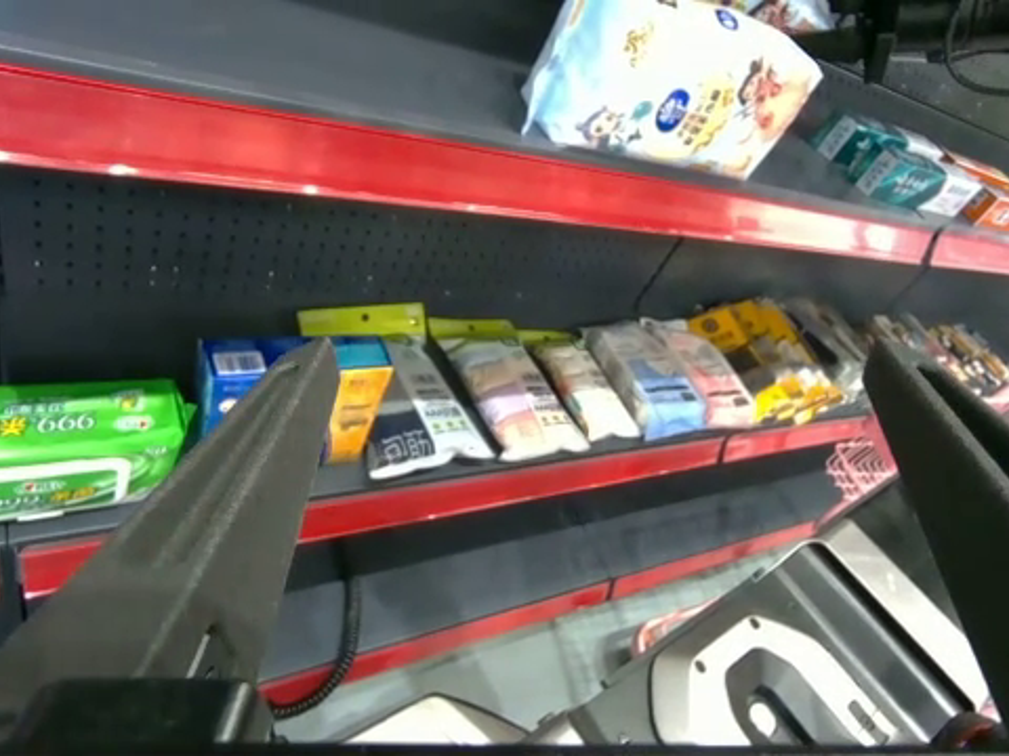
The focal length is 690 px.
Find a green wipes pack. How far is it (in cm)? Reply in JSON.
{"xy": [5, 452], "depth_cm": 51.8}
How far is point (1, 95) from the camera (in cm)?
28.9
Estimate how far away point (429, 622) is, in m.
1.112
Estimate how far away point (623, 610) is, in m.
1.415
